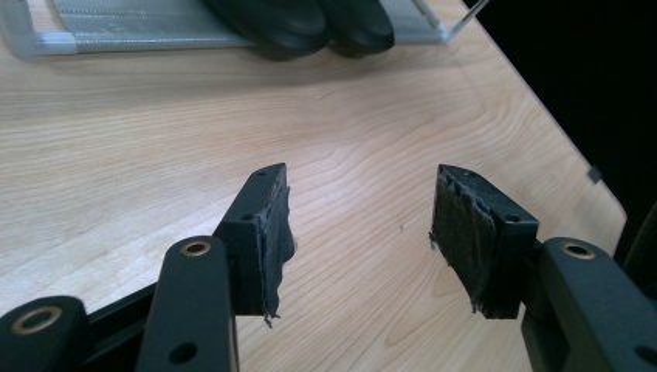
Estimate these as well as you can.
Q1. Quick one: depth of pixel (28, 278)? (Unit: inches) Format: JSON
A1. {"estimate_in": 5.4}

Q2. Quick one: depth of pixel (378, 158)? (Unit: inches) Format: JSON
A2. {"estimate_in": 11.2}

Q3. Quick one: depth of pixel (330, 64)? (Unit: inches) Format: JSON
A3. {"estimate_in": 12.3}

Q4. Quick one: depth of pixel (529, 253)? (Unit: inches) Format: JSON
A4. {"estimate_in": 2.9}

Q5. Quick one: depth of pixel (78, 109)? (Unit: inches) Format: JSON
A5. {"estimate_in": 7.0}

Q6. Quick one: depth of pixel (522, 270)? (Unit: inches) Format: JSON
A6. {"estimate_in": 2.9}

